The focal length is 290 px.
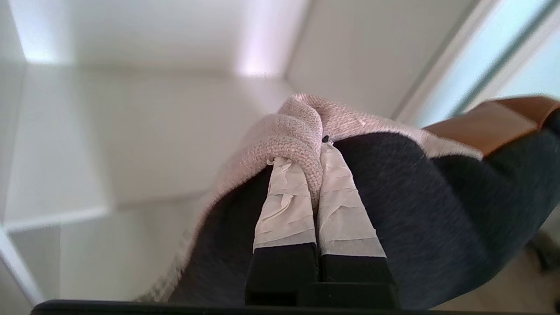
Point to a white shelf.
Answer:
[144,136]

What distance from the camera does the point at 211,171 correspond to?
65.0 centimetres
